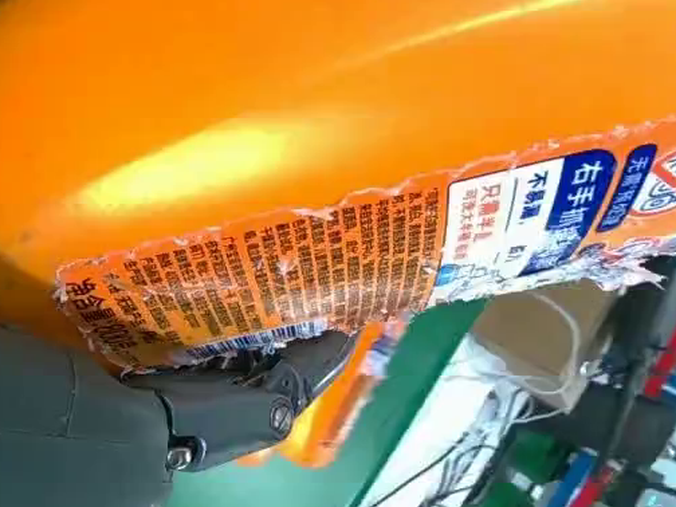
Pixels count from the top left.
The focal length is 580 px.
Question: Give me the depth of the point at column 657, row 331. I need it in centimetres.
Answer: About 73.8 centimetres from the camera.

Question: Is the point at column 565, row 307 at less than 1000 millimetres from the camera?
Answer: Yep.

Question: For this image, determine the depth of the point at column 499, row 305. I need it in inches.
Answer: Close to 30.1 inches.

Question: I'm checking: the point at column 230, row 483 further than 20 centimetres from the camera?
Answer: Yep.

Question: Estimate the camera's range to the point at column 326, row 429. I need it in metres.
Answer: It's roughly 0.418 metres from the lens.

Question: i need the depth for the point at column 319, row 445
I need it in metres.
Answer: 0.419 metres or so.

